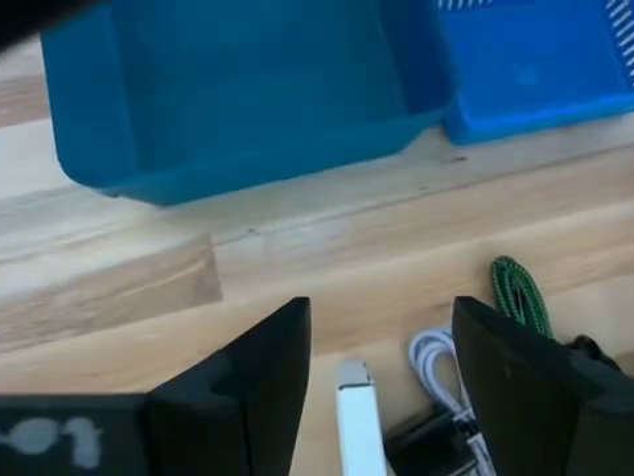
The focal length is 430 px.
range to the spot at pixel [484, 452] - 21 centimeters.
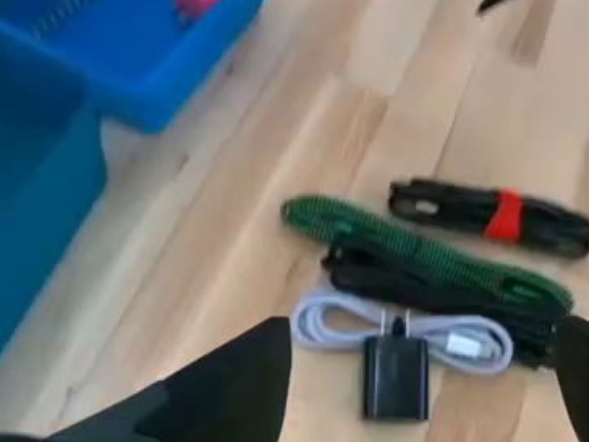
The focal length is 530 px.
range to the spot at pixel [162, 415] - 7 centimeters.
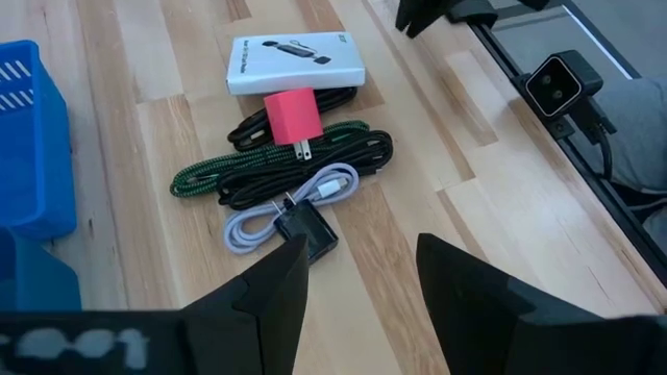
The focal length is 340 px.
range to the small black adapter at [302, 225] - 24 centimeters.
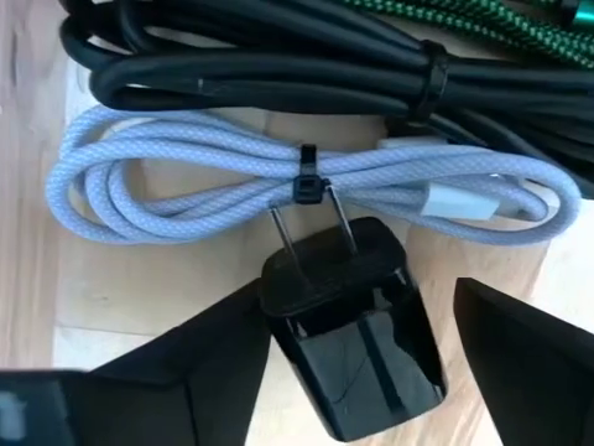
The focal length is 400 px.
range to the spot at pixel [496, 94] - 8 centimeters.
